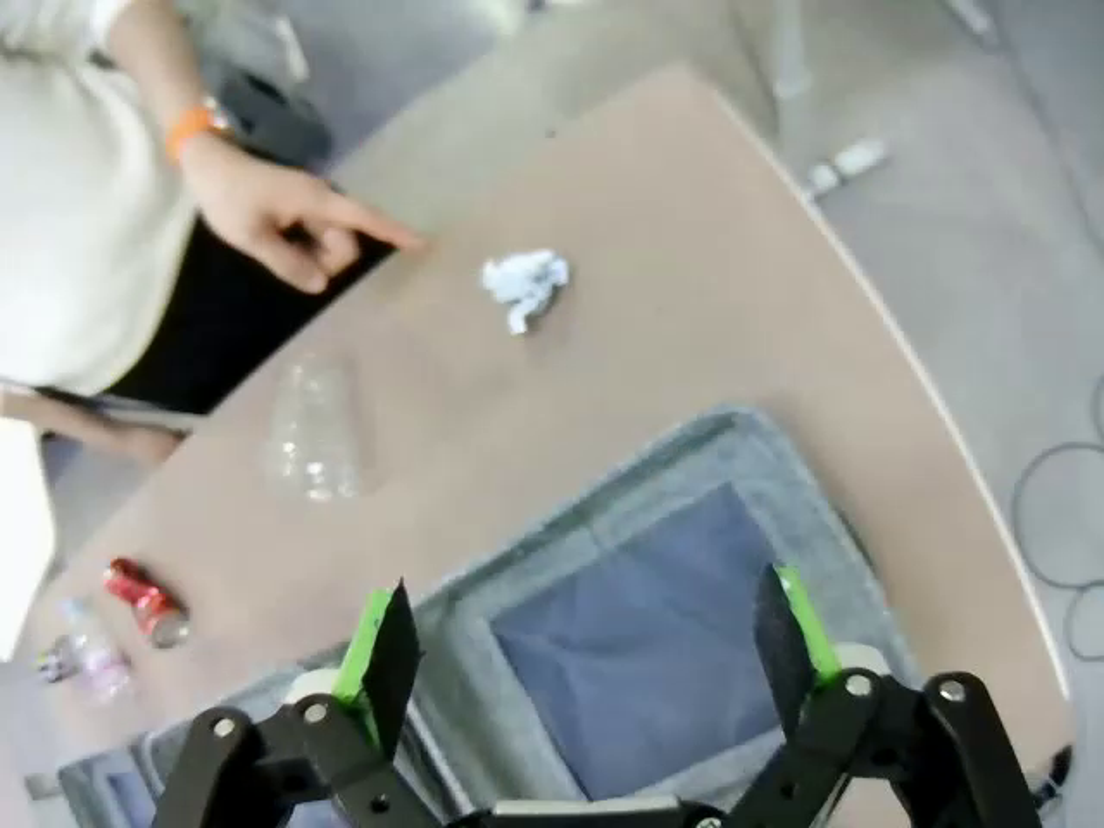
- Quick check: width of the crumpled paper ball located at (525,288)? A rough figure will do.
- Best guess: 58 mm.
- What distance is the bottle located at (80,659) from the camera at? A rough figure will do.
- 609 mm.
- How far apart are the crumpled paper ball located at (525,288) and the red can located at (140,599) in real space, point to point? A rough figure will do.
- ~531 mm
